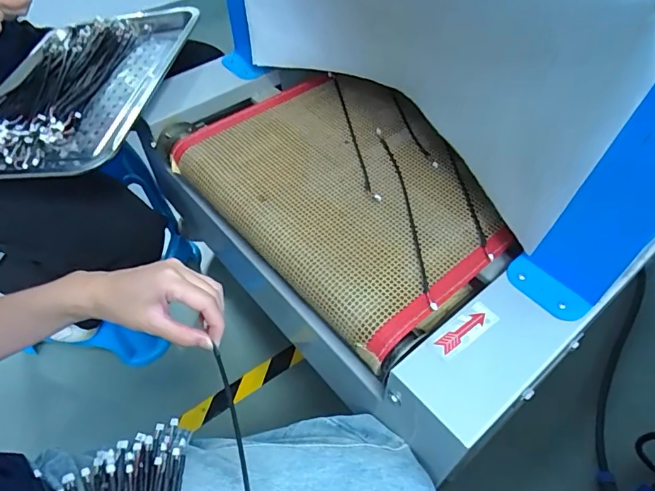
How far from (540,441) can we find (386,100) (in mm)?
892

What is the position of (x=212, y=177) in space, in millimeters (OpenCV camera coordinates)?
(-143, -85, 573)

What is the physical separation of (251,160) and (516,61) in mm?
330

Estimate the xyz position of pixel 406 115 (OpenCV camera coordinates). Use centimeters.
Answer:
(10.7, -17.7, 62.5)

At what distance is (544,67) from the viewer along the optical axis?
404mm

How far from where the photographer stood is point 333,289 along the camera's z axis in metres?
0.461

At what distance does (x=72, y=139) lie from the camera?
2.016 ft

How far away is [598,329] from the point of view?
3.712 feet

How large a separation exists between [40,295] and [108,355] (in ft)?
2.575

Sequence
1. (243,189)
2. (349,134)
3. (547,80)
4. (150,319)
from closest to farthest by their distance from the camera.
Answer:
(150,319) → (547,80) → (243,189) → (349,134)

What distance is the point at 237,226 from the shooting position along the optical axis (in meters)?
0.544

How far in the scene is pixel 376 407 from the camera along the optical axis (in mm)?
486

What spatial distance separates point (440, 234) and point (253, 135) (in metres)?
0.291

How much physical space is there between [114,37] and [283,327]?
0.570 m

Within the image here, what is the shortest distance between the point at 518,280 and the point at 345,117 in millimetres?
327

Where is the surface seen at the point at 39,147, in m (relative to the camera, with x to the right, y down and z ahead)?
(-0.381, -0.130, 0.607)

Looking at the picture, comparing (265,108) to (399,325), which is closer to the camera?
(399,325)

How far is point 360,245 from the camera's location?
0.492 m

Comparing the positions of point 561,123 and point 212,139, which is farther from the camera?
point 212,139

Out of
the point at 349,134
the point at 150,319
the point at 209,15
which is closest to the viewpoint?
the point at 150,319

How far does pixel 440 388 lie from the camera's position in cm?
38.2

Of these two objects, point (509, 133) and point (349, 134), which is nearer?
point (509, 133)

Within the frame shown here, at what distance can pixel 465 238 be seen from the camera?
0.497m
